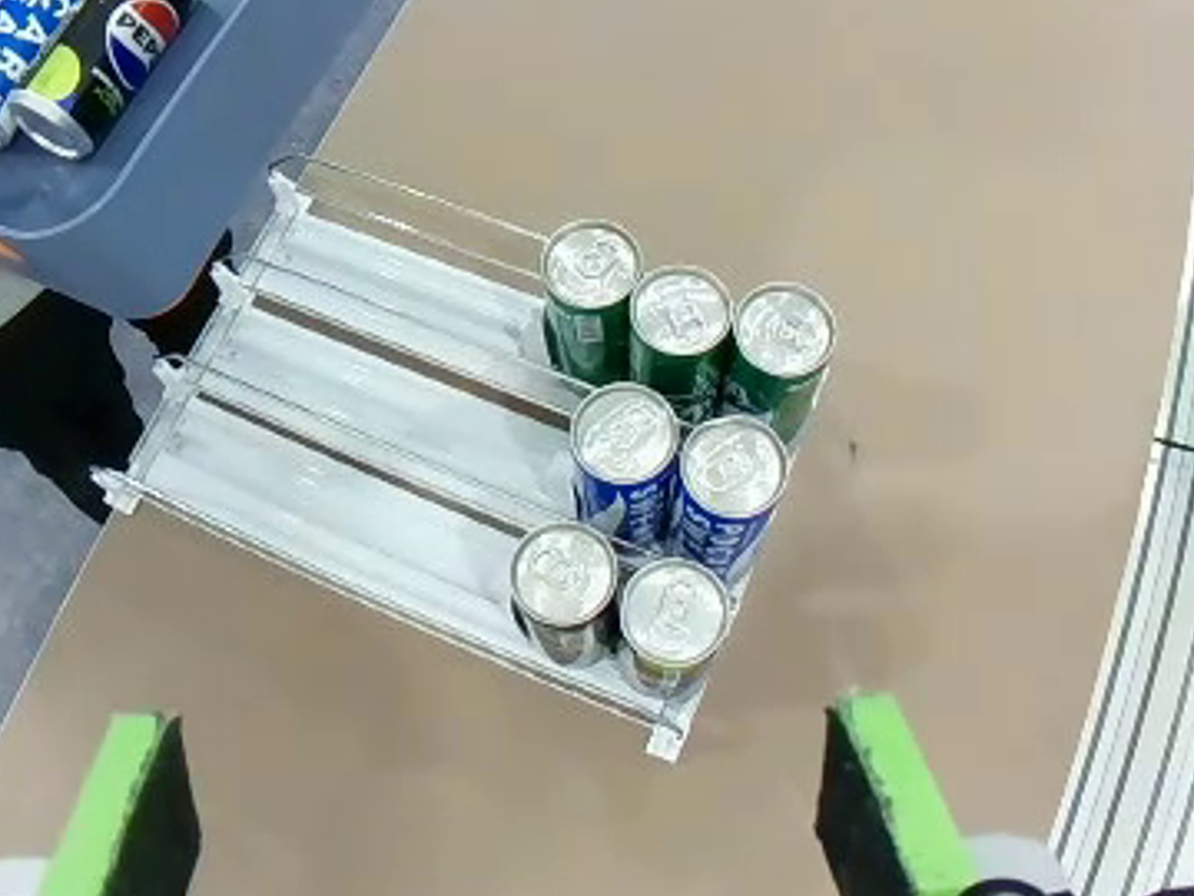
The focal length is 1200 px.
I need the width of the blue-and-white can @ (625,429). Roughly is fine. 46 millimetres
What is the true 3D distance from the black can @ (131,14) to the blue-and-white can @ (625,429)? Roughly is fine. 316 millimetres
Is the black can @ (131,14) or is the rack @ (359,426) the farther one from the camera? the rack
